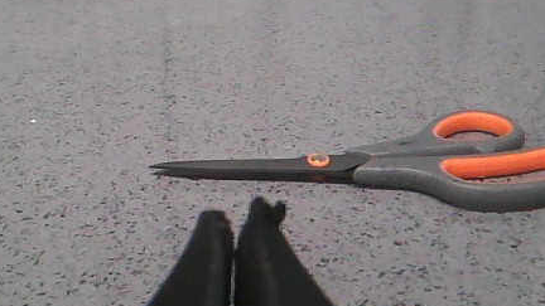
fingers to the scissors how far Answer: Approx. 0.208 m.
